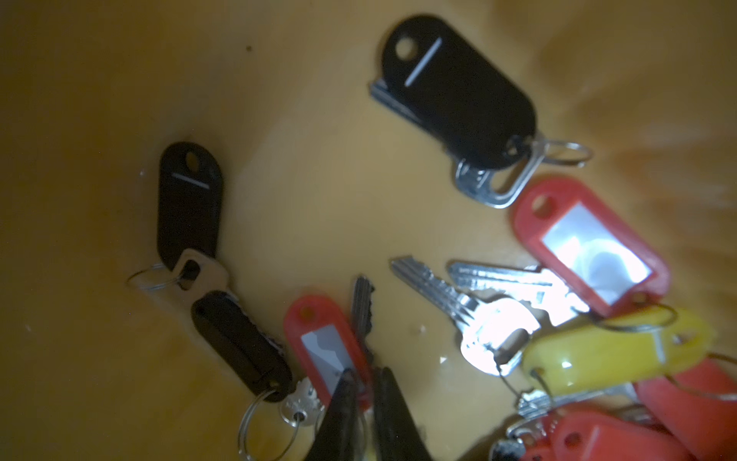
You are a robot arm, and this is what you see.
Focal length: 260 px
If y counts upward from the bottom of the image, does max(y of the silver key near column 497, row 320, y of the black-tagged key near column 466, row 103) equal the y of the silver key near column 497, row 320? no
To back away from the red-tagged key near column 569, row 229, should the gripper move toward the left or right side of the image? left
